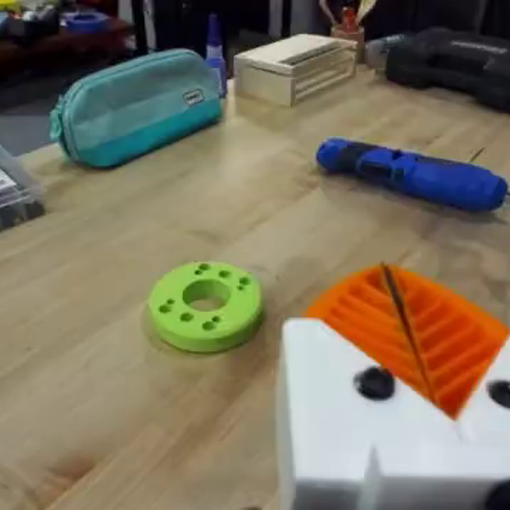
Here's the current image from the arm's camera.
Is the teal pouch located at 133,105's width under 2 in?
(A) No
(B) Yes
A
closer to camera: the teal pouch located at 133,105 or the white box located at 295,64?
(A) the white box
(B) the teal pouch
B
